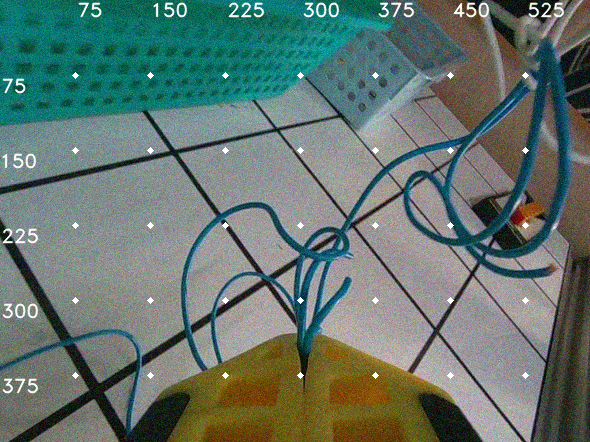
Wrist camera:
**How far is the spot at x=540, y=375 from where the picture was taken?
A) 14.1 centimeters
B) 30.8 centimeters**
B

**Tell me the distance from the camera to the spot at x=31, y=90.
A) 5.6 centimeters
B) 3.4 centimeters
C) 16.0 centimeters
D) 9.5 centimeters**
C

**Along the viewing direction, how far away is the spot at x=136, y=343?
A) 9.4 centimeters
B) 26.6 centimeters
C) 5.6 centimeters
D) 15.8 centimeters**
D

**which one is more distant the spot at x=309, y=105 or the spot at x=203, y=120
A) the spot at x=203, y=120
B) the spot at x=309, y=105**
B

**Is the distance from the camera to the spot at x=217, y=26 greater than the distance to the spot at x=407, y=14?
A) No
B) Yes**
A

